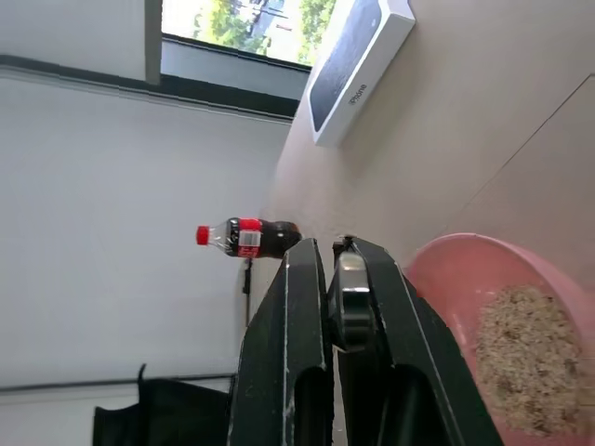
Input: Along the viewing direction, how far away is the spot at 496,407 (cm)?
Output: The depth is 20.3 cm.
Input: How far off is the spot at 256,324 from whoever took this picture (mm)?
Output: It's roughly 66 mm from the lens.
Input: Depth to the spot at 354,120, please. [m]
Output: Estimated at 0.440 m.
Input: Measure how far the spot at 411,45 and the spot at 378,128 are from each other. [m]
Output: 0.085 m or so.
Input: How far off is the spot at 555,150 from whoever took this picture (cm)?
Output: It's about 20.2 cm away.
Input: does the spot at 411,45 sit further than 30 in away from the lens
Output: nope
